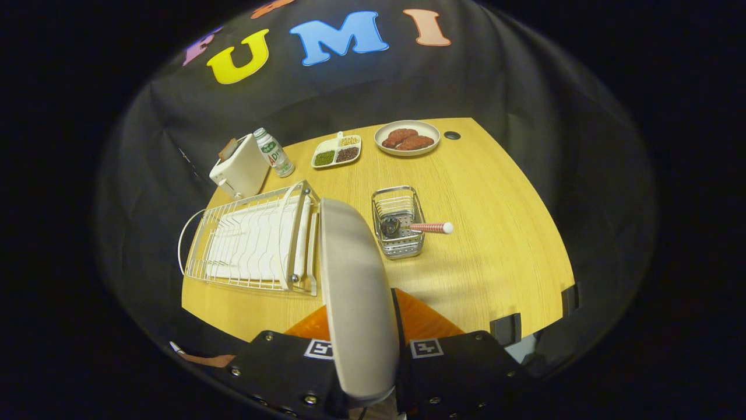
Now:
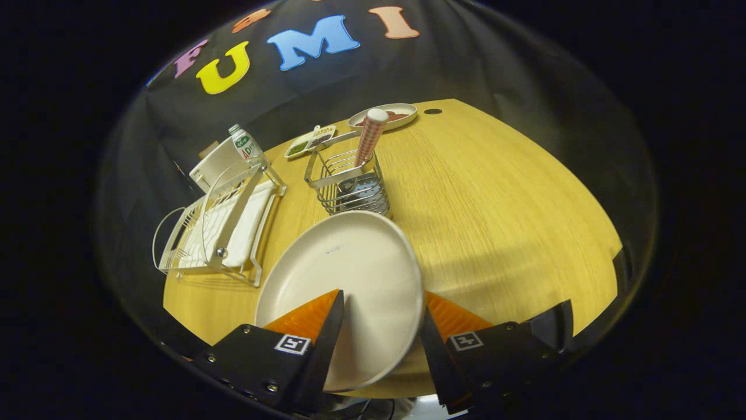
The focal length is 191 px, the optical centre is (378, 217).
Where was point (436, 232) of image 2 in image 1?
[449, 263]
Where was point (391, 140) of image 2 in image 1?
[416, 170]
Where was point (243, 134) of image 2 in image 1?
[270, 140]
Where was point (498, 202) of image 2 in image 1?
[491, 243]
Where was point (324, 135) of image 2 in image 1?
[351, 147]
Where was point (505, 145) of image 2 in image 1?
[508, 188]
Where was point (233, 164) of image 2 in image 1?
[255, 167]
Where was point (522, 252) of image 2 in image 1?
[499, 280]
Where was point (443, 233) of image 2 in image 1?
[453, 264]
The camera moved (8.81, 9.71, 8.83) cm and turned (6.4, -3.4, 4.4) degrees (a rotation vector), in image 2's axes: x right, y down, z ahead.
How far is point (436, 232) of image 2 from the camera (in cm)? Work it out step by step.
Match in image 1: (449, 263)
Lens distortion: too large to triangulate
Estimated depth ≈ 20.7 cm
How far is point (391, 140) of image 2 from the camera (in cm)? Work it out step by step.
Match in image 1: (416, 170)
Lens distortion: too large to triangulate
Estimated depth ≈ 39.4 cm
